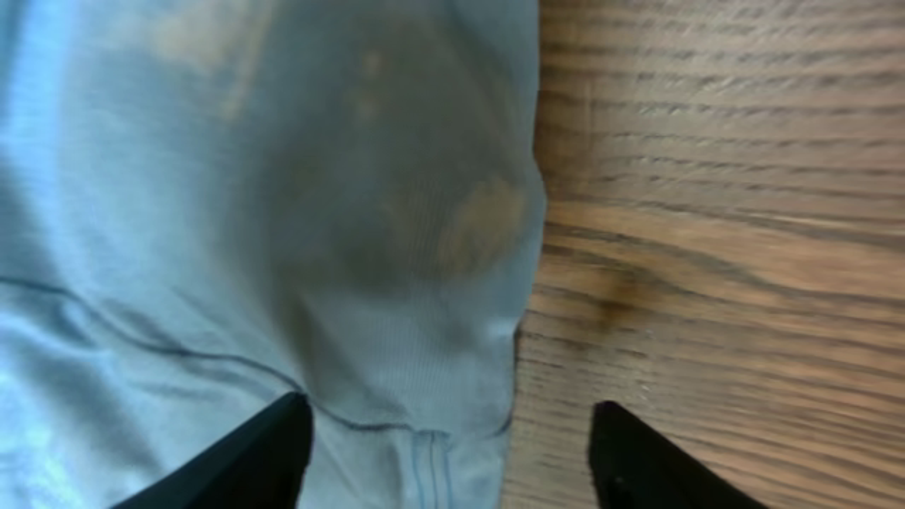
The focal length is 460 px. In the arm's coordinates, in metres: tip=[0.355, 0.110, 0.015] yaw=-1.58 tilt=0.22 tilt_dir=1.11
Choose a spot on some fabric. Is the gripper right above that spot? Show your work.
Fabric: at (272, 190)
Where the gripper would land: (465, 368)
Error right in the picture ≈ -0.041 m
Error up in the picture ≈ 0.044 m
Picture right, in the arm's axes = (cos(yaw), sin(yaw)) = (cos(-1.58), sin(-1.58)) = (-0.009, -1.000)
Picture up, in the arm's axes = (-sin(yaw), cos(yaw)) = (1.000, -0.009)
Move = error right · picture right + error up · picture up = -0.041 · (-0.009, -1.000) + 0.044 · (1.000, -0.009) = (0.044, 0.041) m
Goal = tip + move = (0.355, 0.110) + (0.044, 0.041) = (0.399, 0.151) m
Length of the move = √(0.044² + 0.041²) = 0.060 m
Lined up (within 0.02 m)? 0.060 ≥ 0.02, so no
